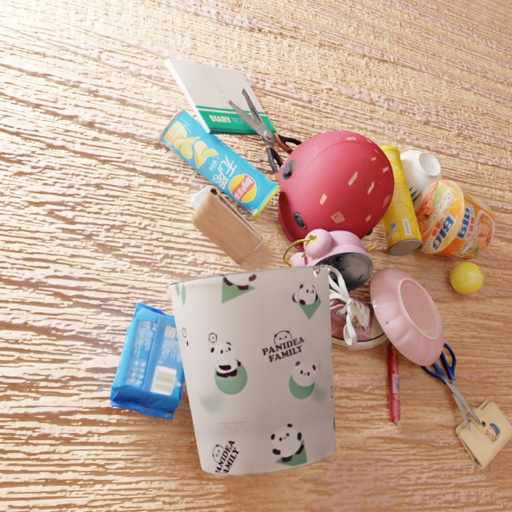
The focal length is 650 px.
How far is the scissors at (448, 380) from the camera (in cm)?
119.3
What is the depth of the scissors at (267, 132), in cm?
120.1
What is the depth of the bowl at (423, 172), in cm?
136.7
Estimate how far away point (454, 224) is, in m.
1.242
